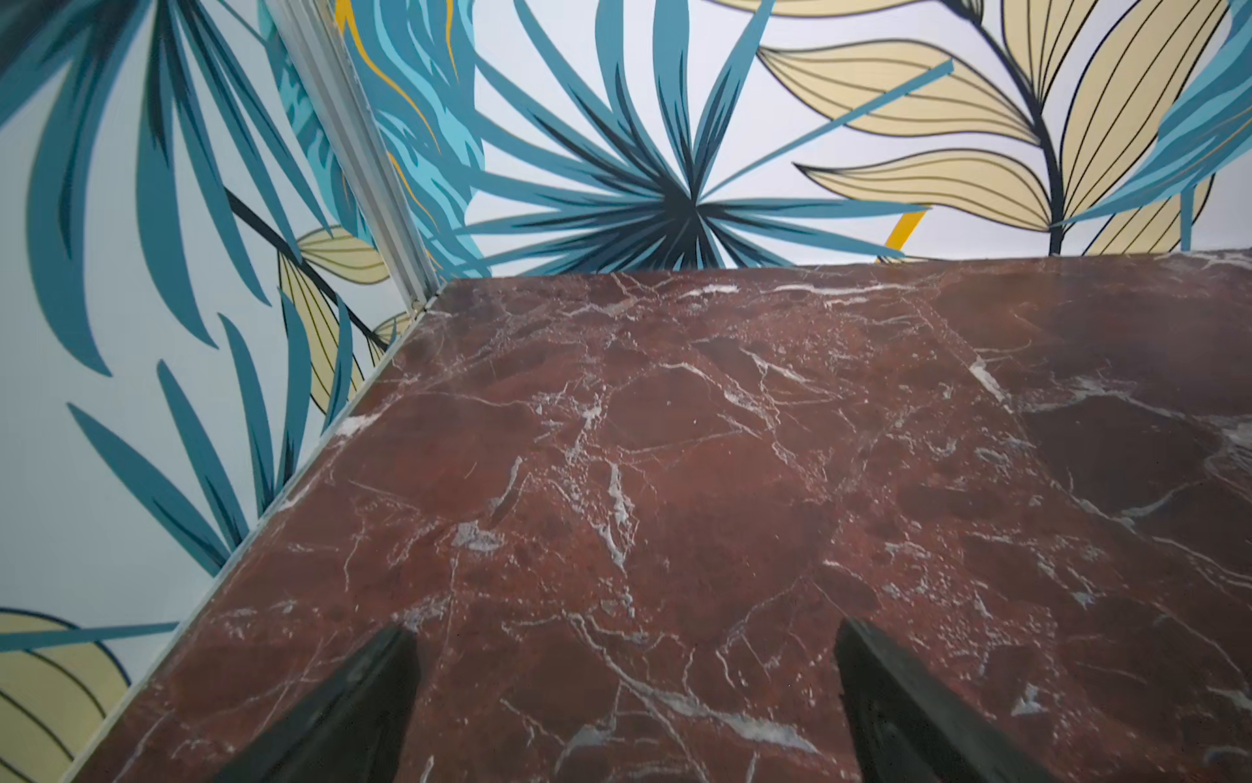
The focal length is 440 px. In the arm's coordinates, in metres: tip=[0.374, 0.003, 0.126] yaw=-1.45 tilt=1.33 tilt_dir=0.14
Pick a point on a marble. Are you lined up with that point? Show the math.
Marble: at (632, 474)
Spot straight below the gripper: (643, 771)
Error right in the image ≈ -0.002 m
Error up in the image ≈ 0.137 m
Image right, in the arm's axes = (cos(yaw), sin(yaw)) = (cos(-1.45), sin(-1.45)) = (0.121, -0.993)
Image up, in the arm's axes = (-sin(yaw), cos(yaw)) = (0.993, 0.121)
Move = error right * image right + error up * image up = -0.002 * (0.121, -0.993) + 0.137 * (0.993, 0.121) = (0.136, 0.019) m
Goal = tip + move = (0.374, 0.003) + (0.136, 0.019) = (0.510, 0.022) m
Length of the move = sqrt(0.136^2 + 0.019^2) = 0.137 m
Lined up (within 0.02 m)? 0.137 >= 0.02, so no
